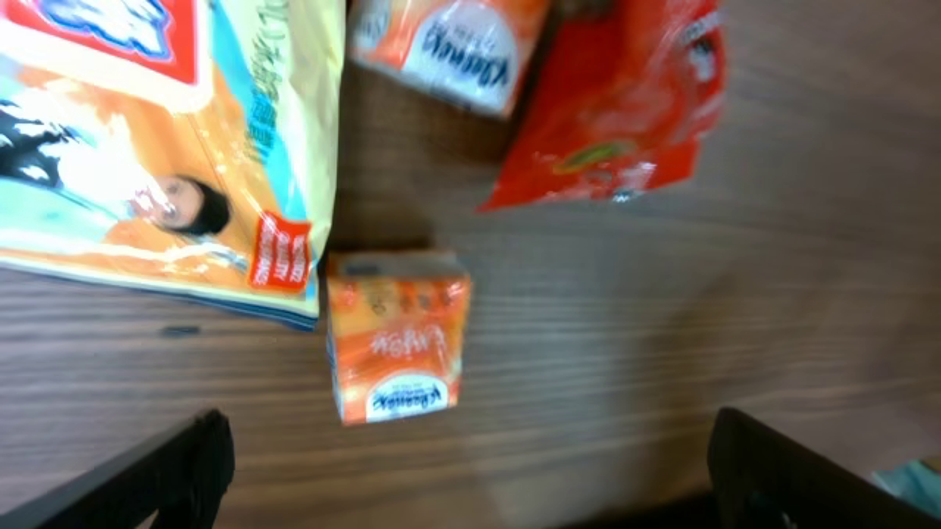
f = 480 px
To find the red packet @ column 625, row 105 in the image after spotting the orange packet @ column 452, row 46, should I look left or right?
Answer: right
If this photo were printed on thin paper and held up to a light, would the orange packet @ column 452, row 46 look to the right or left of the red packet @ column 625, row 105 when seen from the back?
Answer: right
